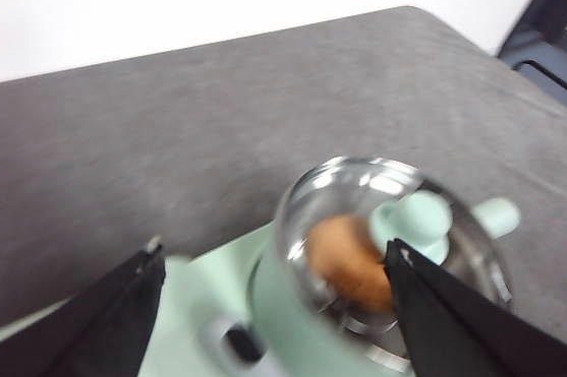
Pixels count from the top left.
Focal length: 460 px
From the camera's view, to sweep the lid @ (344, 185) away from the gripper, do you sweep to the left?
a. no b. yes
a.
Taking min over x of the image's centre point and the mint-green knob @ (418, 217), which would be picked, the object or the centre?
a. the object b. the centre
b.
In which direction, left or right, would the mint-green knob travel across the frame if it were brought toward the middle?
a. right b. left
b.
